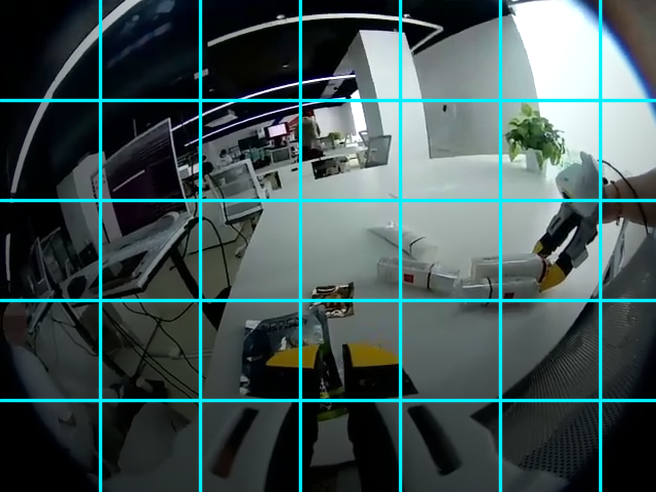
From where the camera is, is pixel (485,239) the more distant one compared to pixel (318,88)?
nope
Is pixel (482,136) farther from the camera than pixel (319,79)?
nope
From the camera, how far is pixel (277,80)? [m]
3.98
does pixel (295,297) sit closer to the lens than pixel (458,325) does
nope
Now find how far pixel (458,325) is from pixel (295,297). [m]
0.24
